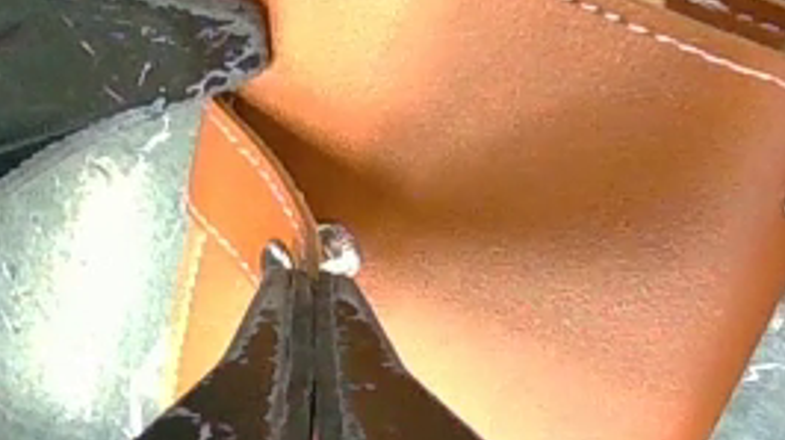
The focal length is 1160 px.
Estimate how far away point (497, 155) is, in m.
0.142
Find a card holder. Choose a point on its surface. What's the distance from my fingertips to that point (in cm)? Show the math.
Where the fingertips would meet: at (316, 308), depth ≈ 14.9 cm
Card holder: at (559, 222), depth ≈ 14.1 cm
Ahead = object depth - fingertip depth = 14.1 - 14.9 = -0.8 cm
Right of the fingertips ≈ 3.0 cm
Down from the fingertips ≈ -1.1 cm
Straight-line distance = √(ahead² + right² + down²) = √((-0.8)² + 3.0² + (-1.1)²) = 3.3 cm
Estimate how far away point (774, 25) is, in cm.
13.3
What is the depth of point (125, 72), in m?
0.145
